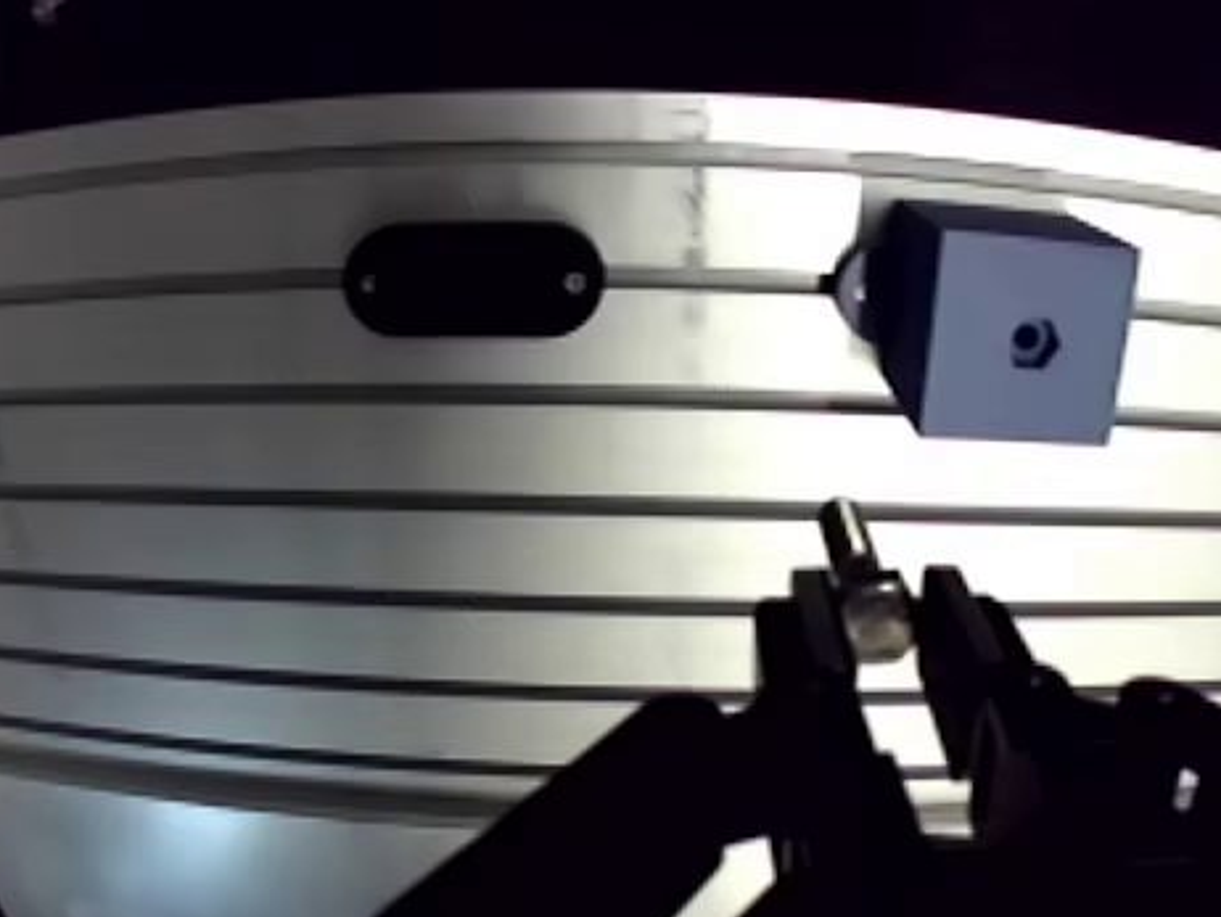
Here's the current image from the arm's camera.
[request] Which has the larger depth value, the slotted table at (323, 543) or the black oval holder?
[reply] The slotted table
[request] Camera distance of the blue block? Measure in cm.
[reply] Approximately 33.3 centimetres
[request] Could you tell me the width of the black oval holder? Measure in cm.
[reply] Approximately 4.5 centimetres
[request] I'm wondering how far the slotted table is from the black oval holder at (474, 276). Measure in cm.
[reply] Approximately 14.9 centimetres
